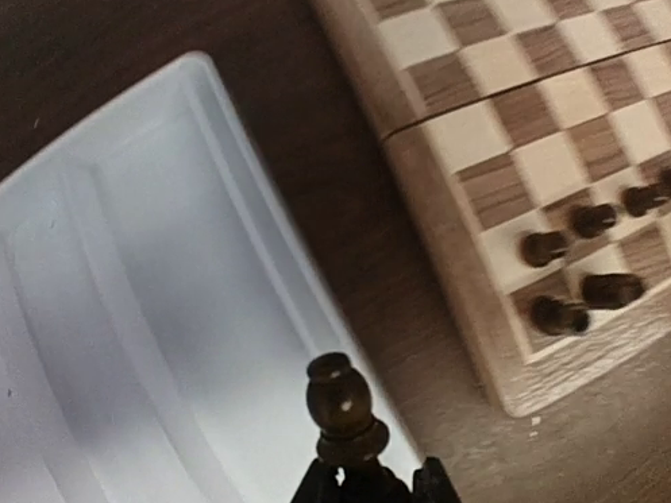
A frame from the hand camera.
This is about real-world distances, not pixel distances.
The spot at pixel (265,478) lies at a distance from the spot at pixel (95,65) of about 26 cm.
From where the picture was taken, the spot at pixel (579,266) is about 19 cm away.
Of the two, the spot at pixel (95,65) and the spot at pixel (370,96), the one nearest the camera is the spot at pixel (370,96).
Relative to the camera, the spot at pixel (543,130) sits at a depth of 20 cm.
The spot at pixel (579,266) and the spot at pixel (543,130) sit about 7 cm from each other.
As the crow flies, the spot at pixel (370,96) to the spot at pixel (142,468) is 23 cm.
